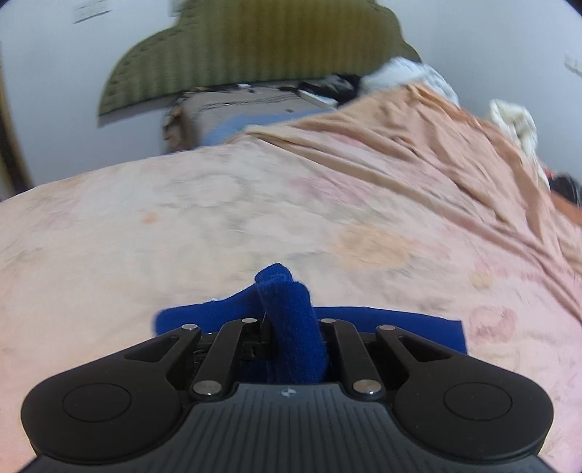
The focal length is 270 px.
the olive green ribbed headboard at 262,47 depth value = 1064 millimeters
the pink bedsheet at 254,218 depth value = 354 millimeters
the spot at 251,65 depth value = 1105 millimeters
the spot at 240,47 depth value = 1018 millimeters
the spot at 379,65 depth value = 1413 millimeters
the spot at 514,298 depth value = 251 millimeters
